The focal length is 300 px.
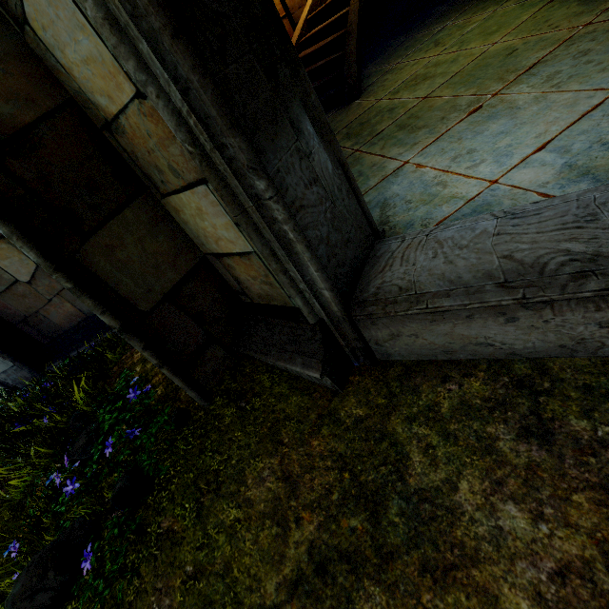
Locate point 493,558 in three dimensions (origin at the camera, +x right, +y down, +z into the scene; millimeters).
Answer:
(768, 1031, 1238)

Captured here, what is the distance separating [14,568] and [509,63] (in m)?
6.13

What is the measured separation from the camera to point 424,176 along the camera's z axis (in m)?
2.85

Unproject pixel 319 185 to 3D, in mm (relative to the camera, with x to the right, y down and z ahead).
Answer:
(80, -646, 1647)

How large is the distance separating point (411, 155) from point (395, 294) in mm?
2214

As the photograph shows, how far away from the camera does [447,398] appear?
176cm

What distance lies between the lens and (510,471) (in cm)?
140

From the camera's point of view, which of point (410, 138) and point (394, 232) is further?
point (410, 138)

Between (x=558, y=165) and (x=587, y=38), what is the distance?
2.04 metres

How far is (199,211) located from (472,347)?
1.78 m

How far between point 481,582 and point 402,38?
29.9ft

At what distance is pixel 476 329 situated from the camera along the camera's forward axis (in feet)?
5.30

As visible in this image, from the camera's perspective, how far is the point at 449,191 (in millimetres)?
2521

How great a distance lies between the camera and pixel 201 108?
3.88ft

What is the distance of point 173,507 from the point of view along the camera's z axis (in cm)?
190

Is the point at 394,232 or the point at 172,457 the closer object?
the point at 172,457

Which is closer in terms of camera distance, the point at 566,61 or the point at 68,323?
the point at 566,61

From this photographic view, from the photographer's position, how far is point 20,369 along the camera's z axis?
4.36 metres

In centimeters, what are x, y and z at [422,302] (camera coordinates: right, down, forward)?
(63, -1, 162)

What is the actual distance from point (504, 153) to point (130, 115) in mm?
2673

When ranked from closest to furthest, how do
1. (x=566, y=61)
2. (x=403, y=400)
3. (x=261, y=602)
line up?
(x=261, y=602) < (x=403, y=400) < (x=566, y=61)

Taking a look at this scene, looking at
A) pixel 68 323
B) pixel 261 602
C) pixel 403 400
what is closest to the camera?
pixel 261 602

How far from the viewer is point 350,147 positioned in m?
4.28
